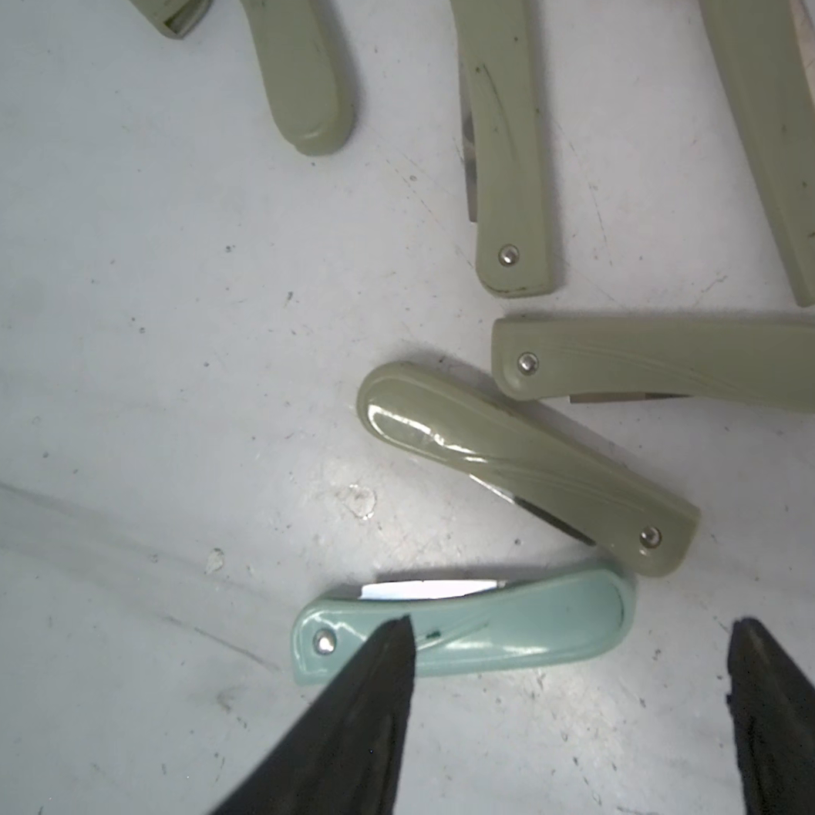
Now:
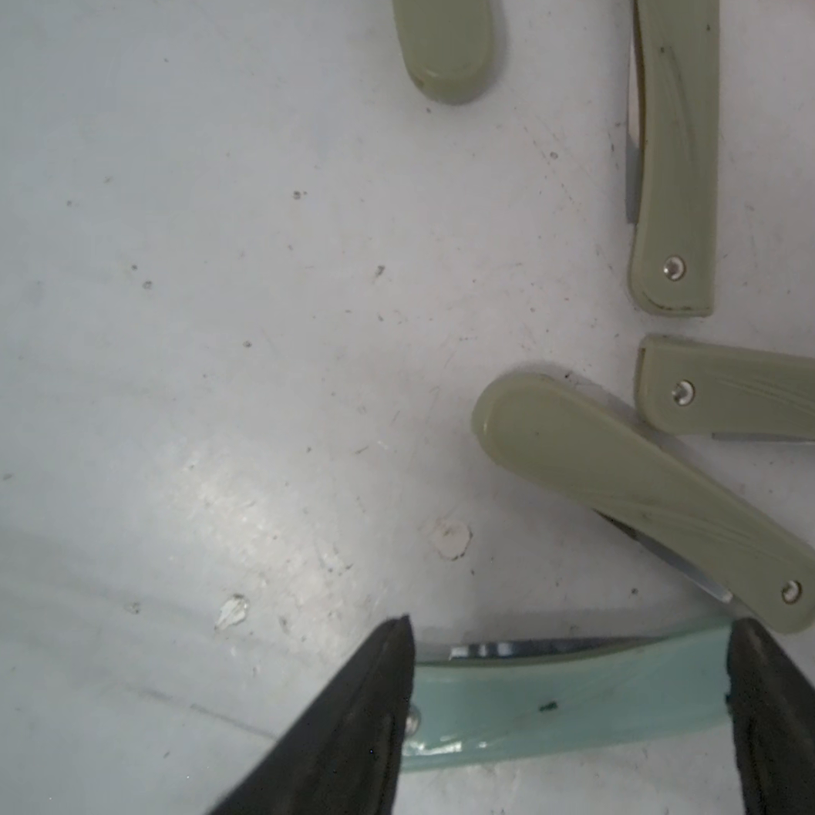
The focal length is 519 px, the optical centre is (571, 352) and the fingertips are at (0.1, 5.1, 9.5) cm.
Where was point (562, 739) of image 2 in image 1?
[448, 663]
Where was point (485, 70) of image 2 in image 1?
[344, 122]
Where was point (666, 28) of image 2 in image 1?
[478, 50]
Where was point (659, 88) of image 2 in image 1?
[479, 103]
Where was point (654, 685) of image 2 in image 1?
[528, 619]
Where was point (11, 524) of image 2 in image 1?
[81, 503]
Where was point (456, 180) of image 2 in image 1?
[338, 214]
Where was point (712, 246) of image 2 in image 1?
[558, 228]
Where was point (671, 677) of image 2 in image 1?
[544, 613]
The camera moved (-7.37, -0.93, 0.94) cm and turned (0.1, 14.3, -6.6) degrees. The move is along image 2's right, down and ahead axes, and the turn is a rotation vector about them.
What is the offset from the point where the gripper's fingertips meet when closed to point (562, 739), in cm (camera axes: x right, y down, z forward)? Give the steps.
Match in image 1: (448, 663)
Lens distortion: small
With the camera's turn undone = (448, 663) rotated by (-0.1, -14.3, 6.6) degrees = (258, 672)
Shift in x = 258 - 562 = -304 px
Pixels from centre = 258 - 571 = -313 px
Depth = (focal length × move right - pixels from centre × move ahead) / shift = (519 × (-7.37) - (-313) × 0.94) / (-304) = (-3825.03 - (-294.22)) / (-304) = -3530.81 / (-304) = 11.6 cm
Right of the camera ≈ -0.2 cm
Down from the camera ≈ 8.1 cm
Offset = (right, down, depth) - fingertips = (-0.2, 8.1, 11.6) - (0.1, 5.1, 9.5) = (-0.3, 3.0, 2.1) cm
If I closed now, would that point be between the fingertips? no
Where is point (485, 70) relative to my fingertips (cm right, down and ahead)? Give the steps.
Match in image 1: (344, 122)
Lens distortion: small
With the camera's turn undone = (344, 122) rotated by (-0.1, -14.3, 6.6) degrees = (202, 52)
Shift in x = 202 - 485 = -283 px
Pixels from centre = 202 - 571 = -369 px
Depth = (focal length × move right - pixels from centre × move ahead) / shift = (519 × (-7.37) - (-369) × 0.94) / (-283) = (-3825.03 - (-346.86)) / (-283) = -3478.17 / (-283) = 12.3 cm
Right of the camera ≈ -2.0 cm
Down from the camera ≈ -6.2 cm
Offset = (right, down, depth) - fingertips = (-2.0, -6.2, 12.3) - (0.1, 5.1, 9.5) = (-2.1, -11.3, 2.8) cm
If I closed now, would that point be between the fingertips? no
